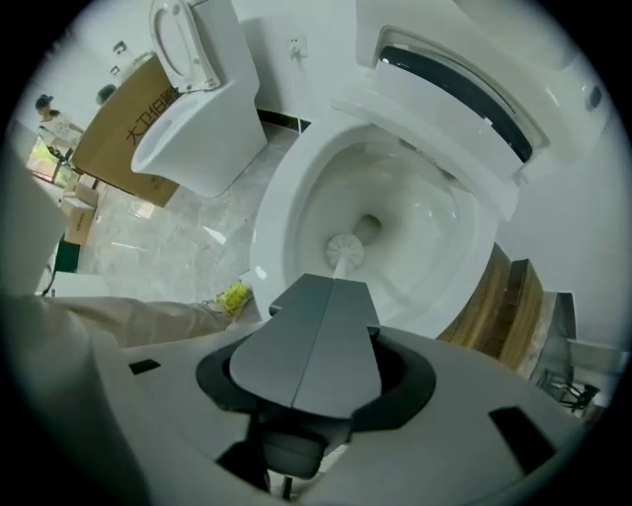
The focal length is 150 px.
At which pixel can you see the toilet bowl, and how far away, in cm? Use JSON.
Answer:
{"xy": [434, 228], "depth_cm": 29.2}

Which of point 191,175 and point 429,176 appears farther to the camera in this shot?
point 191,175

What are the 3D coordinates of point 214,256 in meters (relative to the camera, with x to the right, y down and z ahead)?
(-0.470, 0.030, 0.626)

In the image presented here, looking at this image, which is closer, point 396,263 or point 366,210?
point 396,263

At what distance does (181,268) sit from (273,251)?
785mm

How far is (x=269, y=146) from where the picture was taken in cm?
71.4

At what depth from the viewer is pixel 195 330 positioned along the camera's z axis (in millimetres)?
296

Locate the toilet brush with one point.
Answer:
[346,250]

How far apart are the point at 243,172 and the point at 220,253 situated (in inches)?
17.12

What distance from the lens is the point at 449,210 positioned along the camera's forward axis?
10.12 inches

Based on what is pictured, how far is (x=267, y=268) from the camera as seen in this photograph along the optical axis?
0.192 meters

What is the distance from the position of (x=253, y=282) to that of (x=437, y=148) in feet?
1.174

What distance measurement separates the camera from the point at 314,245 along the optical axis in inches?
12.98

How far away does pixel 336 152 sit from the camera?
0.241 metres

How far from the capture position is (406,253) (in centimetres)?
32.9

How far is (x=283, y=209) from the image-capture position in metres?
0.202

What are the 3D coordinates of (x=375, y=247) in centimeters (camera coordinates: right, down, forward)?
(16.7, -0.7, 39.6)

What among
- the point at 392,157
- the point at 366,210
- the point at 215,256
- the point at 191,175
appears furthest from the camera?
the point at 215,256

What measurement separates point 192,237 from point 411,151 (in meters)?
0.944
